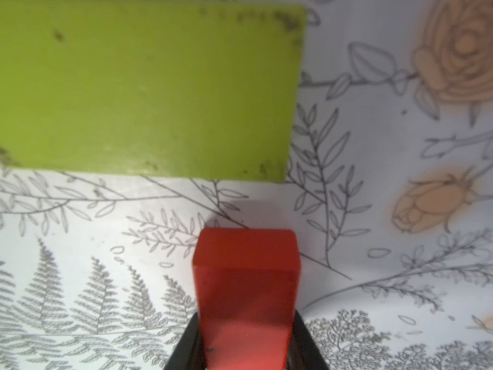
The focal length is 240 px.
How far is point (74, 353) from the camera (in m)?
0.122
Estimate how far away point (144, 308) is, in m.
0.103
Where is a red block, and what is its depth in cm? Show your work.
Pixel: (247, 286)
Opposite edges: (197, 305), (294, 308)
Span in the image = sqrt((294 - 197)^2 + (308 - 305)^2) = 97 px
Physical span: about 2.9 cm
Depth = focal length * physical span / span in the image = 240 * 2.9 / 97 = 7.2 cm
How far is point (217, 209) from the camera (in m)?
0.077
